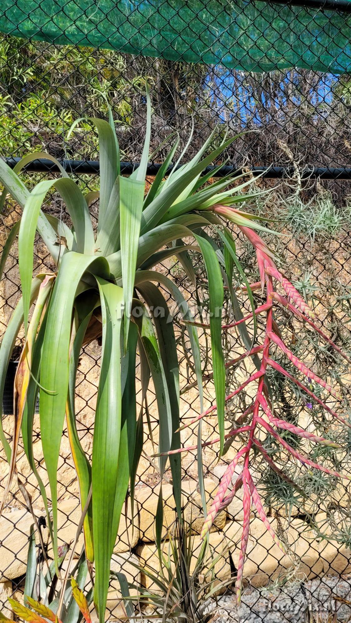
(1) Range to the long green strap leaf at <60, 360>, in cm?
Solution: about 124.5 cm
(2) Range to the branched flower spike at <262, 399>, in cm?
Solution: about 133.6 cm
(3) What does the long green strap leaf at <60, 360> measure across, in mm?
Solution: about 50 mm
